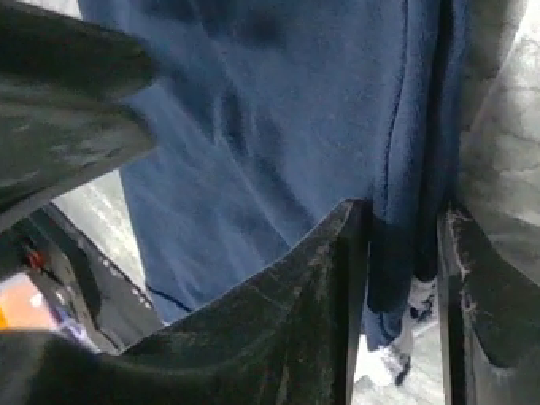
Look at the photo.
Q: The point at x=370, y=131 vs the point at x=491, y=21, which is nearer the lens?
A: The point at x=491, y=21.
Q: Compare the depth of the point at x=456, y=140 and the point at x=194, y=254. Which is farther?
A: The point at x=194, y=254.
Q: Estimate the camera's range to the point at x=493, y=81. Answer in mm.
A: ~120 millimeters.
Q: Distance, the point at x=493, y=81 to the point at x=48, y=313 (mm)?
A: ~534 millimeters.
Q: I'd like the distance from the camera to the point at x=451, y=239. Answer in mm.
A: ~119 millimeters.
